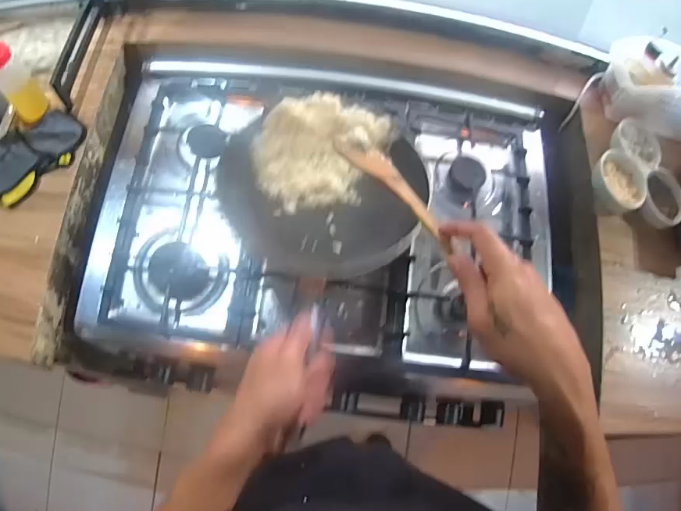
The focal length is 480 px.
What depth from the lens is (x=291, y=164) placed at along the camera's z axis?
0.66 metres

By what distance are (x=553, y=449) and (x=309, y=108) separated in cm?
53.0

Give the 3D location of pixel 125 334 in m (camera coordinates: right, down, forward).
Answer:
(-0.355, 0.132, 0.738)

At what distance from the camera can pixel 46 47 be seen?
794 millimetres

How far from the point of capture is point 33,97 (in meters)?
0.69

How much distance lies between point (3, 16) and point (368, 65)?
31.26 inches

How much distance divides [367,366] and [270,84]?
21.23 inches

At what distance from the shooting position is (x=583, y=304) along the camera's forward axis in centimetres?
77.6

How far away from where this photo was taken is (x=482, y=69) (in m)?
0.86

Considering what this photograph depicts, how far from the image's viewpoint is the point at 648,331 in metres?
0.73

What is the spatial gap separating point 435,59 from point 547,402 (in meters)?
0.71

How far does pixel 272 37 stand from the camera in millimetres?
857

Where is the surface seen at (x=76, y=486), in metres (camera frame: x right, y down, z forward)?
(-0.876, 0.795, 1.323)

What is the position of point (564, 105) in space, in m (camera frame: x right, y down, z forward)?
(0.464, -0.302, 0.870)

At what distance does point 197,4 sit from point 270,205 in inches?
19.26

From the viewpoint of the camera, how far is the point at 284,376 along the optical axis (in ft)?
1.37

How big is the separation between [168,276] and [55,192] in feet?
0.80

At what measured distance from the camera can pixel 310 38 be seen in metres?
0.86
